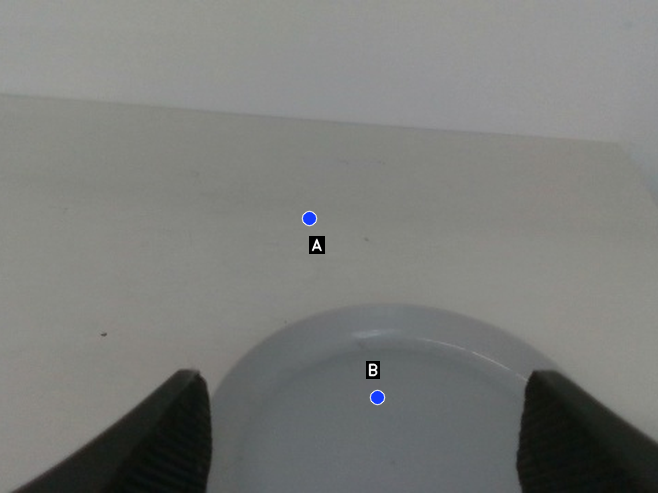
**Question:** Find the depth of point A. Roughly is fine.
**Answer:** Roughly 47 centimetres

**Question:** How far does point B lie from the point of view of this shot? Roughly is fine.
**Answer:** Roughly 31 centimetres

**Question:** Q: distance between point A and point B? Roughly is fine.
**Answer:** Roughly 19 centimetres

